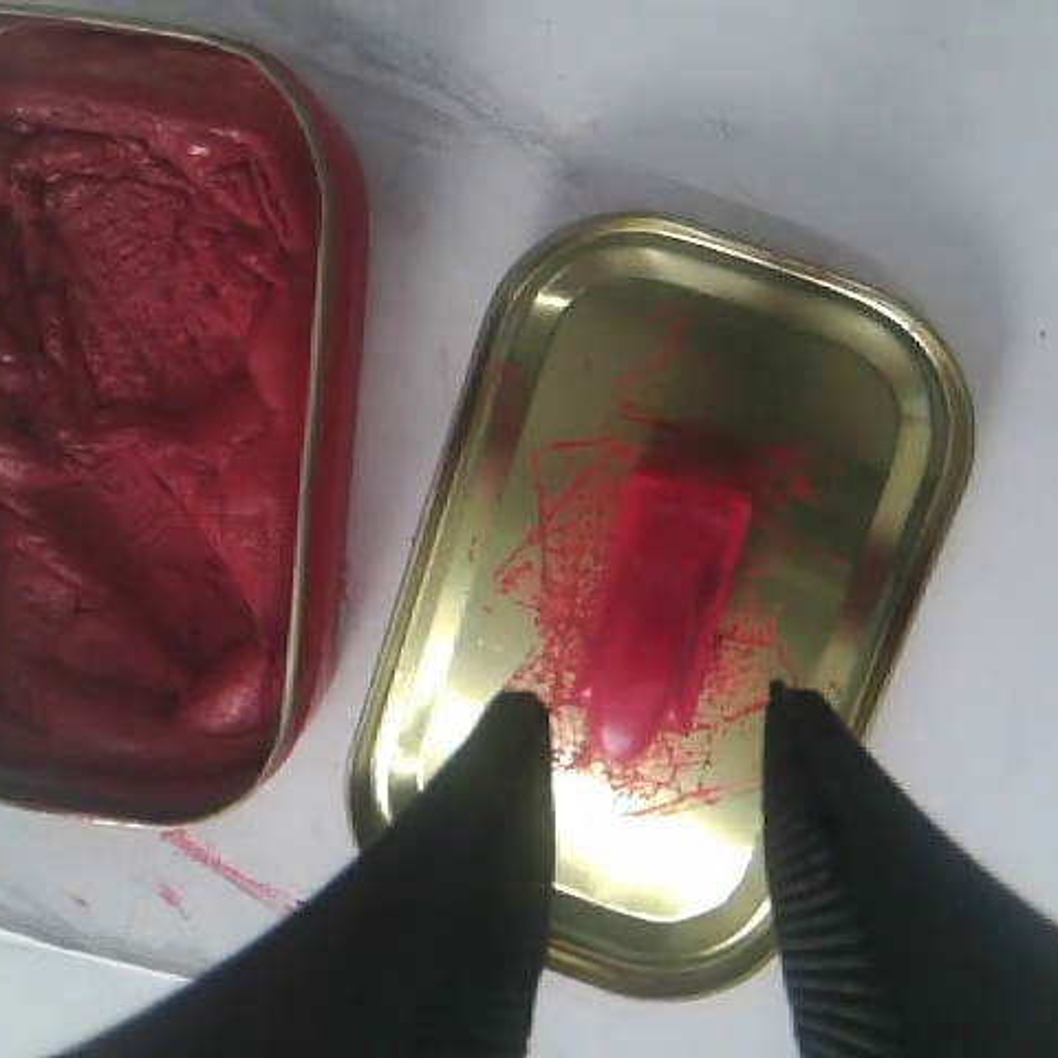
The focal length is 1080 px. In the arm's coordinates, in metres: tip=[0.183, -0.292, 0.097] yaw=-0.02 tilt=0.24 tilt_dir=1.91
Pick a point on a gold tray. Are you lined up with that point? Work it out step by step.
Gold tray: at (638, 336)
Going straight down, the gripper lands at: (678, 662)
Offset right in the picture: about -0.009 m
Offset up in the picture: about 0.047 m
Picture right, in the arm's axes = (cos(yaw), sin(yaw)) = (cos(-0.02), sin(-0.02)) = (1.000, -0.020)
Picture up, in the arm's axes = (-sin(yaw), cos(yaw)) = (0.020, 1.000)
Move = offset right * picture right + offset up * picture up = -0.009 * (1.000, -0.020) + 0.047 * (0.020, 1.000) = (-0.008, 0.047) m
Target = tip + move = (0.183, -0.292) + (-0.008, 0.047) = (0.175, -0.245) m
Distance to move = sqrt((-0.008)^2 + 0.047^2) = 0.048 m
Lined up (within 0.02 m)? 0.048 >= 0.02, so no
